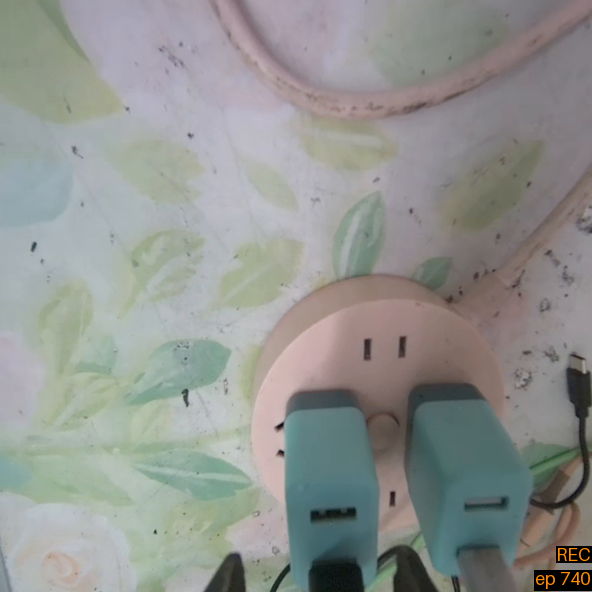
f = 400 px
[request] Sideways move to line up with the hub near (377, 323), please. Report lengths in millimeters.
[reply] Estimate: 22 millimetres right.
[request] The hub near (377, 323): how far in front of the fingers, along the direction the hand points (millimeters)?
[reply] Approx. 64 millimetres.
